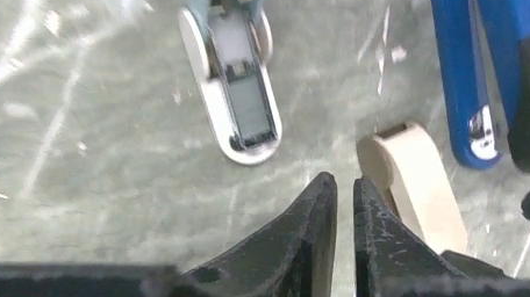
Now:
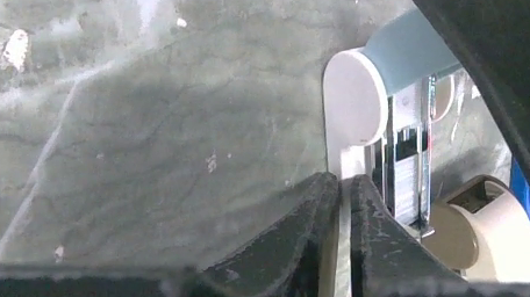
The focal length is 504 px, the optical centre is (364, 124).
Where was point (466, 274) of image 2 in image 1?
[390, 192]
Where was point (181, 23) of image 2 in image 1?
[149, 8]
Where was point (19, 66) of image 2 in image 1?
[53, 33]
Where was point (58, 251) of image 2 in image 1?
[80, 146]
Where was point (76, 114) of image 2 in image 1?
[87, 61]
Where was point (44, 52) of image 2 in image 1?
[67, 24]
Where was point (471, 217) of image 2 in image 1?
[384, 143]
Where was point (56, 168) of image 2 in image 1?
[77, 94]
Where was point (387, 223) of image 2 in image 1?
on the gripper
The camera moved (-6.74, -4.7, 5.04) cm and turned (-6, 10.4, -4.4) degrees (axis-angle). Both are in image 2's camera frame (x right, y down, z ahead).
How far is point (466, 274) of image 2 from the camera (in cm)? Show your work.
Same point in image 1: (390, 192)
Lens distortion: small
Without the rotation = (390, 192) rotated by (6, -10.4, 4.4) degrees = (295, 137)
Parallax in x = 295 − 466 = -171 px
Pixels from centre = 295 − 364 = -69 px
Depth = (focal length × move right − pixels from centre × move ahead) ÷ parallax = (504 × (-6.74) − (-69) × 5.04) ÷ (-171) = (-3396.96 − (-347.76)) ÷ (-171) = -3049.2 ÷ (-171) = 17.8 cm
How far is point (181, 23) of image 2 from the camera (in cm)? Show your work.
Same point in image 1: (149, 8)
Lens distortion: small
Without the rotation = (149, 8) rotated by (6, -10.4, 4.4) degrees = (34, -87)
Parallax in x = 34 − 181 = -147 px
Pixels from centre = 34 − 364 = -330 px
Depth = (focal length × move right − pixels from centre × move ahead) ÷ parallax = (504 × (-6.74) − (-330) × 5.04) ÷ (-147) = (-3396.96 − (-1663.2)) ÷ (-147) = -1733.76 ÷ (-147) = 11.8 cm
